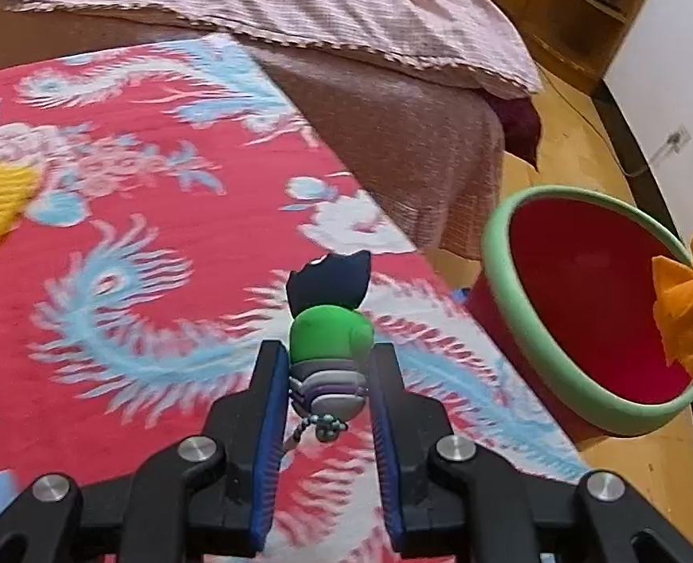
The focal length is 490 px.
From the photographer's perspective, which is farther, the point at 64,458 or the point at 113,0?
the point at 113,0

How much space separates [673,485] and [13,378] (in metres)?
1.199

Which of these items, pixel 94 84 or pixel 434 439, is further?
pixel 94 84

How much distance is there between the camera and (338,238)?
0.291 meters

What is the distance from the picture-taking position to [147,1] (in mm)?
612

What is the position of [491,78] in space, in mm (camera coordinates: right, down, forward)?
(213, -289, 642)

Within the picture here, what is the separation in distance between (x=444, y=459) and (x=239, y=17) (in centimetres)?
71.0

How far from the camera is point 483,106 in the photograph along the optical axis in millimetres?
683

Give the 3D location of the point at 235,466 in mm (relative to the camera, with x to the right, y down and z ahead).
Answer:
(-18, 31, 76)

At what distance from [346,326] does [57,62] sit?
376mm

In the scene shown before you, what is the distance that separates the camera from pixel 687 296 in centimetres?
15.4

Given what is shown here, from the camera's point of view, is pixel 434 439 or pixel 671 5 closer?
pixel 434 439

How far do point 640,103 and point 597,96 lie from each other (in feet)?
1.330

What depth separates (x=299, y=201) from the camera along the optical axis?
302mm

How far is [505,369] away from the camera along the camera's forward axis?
26.0cm

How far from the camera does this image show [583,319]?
51.8 cm

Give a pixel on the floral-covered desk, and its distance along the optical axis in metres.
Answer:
(20, 342), 0.195 metres

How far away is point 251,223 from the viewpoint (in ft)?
0.920
